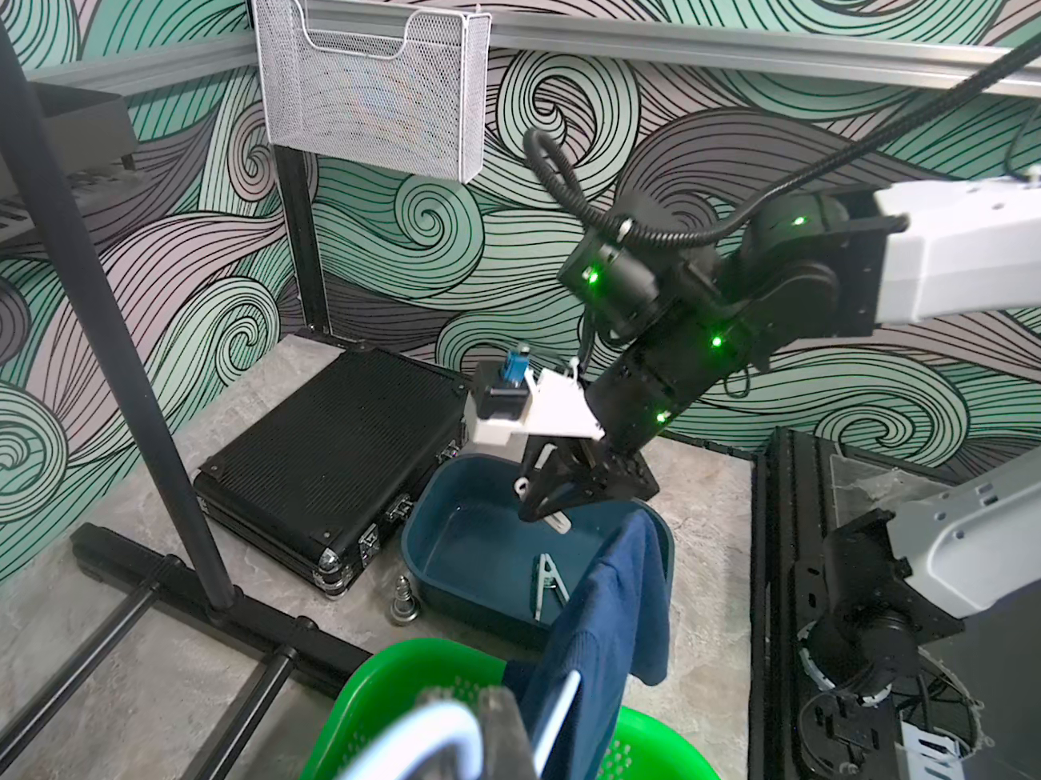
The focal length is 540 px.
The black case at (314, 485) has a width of twenty-nine centimetres.
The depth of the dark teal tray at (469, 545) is fifty-eight centimetres.
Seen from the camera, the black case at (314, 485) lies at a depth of fifty-six centimetres.
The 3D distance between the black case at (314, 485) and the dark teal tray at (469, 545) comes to seventeen centimetres.
